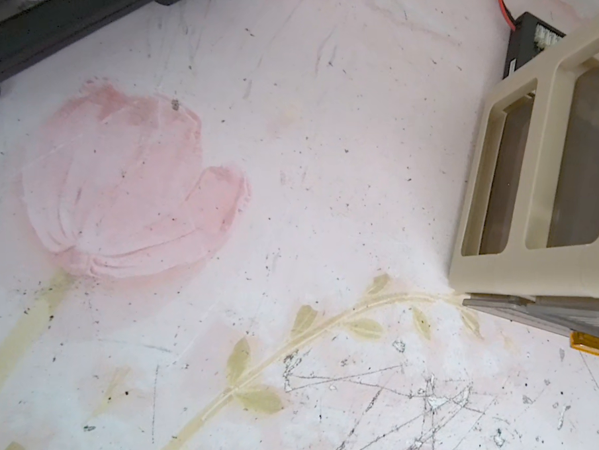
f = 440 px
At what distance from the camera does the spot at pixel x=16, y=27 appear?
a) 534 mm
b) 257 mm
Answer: b) 257 mm
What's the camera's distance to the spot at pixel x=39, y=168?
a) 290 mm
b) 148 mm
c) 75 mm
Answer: a) 290 mm
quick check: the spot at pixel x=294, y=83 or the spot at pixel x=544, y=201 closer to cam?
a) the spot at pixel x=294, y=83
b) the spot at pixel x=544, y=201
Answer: b) the spot at pixel x=544, y=201
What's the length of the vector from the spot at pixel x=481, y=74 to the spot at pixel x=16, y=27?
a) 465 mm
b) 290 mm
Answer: b) 290 mm
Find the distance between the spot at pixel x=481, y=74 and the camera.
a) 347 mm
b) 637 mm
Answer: a) 347 mm
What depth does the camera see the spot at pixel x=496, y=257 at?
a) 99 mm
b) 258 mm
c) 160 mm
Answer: b) 258 mm
